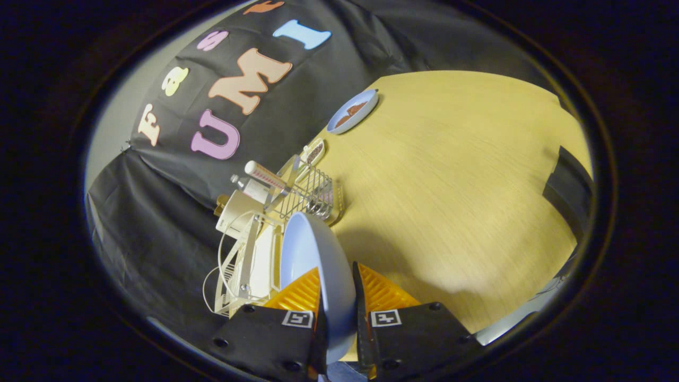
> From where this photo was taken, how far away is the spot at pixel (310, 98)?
70.2 cm
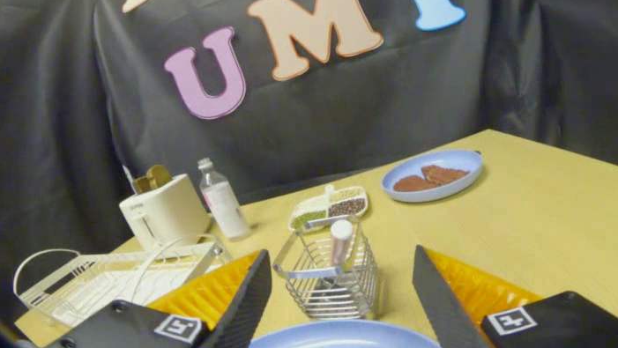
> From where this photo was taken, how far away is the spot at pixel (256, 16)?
83.5 cm
